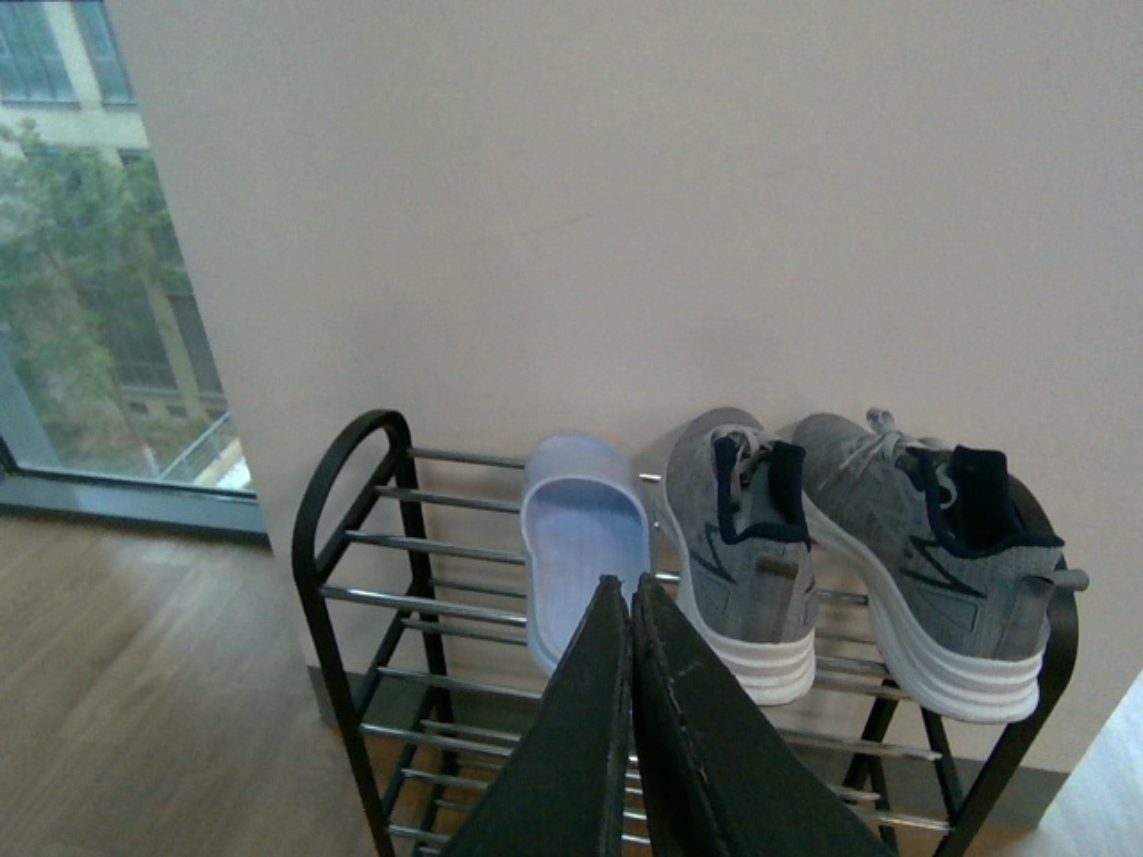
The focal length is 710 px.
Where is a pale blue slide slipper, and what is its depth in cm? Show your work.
Pixel: (583, 552)
Opposite edges: (525, 557), (650, 549)
Size in the image = sqrt((650 - 525)^2 + (557 - 549)^2) = 125 px
Actual size: about 8.8 cm
Distance = focal length * actual size / size in the image = 710 * 8.8 / 125 = 50.0 cm
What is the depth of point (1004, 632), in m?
0.355
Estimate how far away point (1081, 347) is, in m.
0.529
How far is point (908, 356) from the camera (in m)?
0.550
